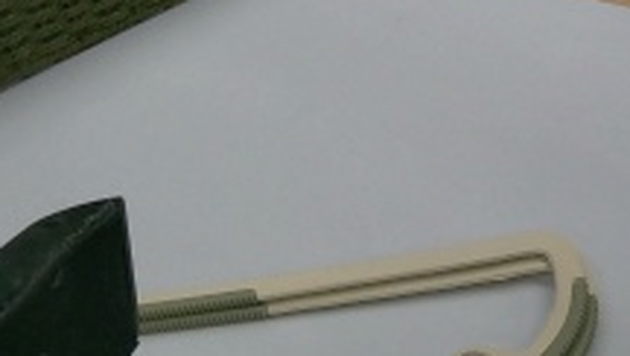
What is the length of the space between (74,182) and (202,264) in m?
0.109

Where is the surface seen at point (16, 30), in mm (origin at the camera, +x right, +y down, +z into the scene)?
(-198, -98, 440)

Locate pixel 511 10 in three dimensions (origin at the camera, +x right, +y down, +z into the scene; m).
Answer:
(0.143, -0.122, 0.450)

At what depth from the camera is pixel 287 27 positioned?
473 millimetres

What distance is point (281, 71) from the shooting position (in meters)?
0.424

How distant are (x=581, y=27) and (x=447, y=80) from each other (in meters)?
0.110

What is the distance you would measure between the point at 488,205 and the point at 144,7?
332mm

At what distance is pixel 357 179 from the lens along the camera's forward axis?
0.329 metres

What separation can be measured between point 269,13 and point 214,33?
0.047m

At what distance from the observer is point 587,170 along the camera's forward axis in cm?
30.9

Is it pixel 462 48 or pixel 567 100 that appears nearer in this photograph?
pixel 567 100

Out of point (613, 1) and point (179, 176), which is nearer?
point (179, 176)

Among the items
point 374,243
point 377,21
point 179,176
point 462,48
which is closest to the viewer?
point 374,243

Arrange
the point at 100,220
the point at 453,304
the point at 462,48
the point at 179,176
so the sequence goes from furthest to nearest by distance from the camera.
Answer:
the point at 462,48
the point at 179,176
the point at 453,304
the point at 100,220

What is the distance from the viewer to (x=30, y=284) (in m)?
0.071

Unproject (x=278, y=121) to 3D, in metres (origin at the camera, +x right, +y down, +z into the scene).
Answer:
(-0.021, -0.034, 0.380)

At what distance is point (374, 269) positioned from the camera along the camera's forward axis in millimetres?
270

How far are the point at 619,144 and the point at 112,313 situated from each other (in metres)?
0.301

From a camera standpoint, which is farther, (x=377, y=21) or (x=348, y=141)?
(x=377, y=21)

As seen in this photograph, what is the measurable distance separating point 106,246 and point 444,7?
42.2 centimetres

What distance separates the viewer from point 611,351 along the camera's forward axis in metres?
0.230

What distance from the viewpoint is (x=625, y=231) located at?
274 millimetres

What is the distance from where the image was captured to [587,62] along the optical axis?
0.385 meters
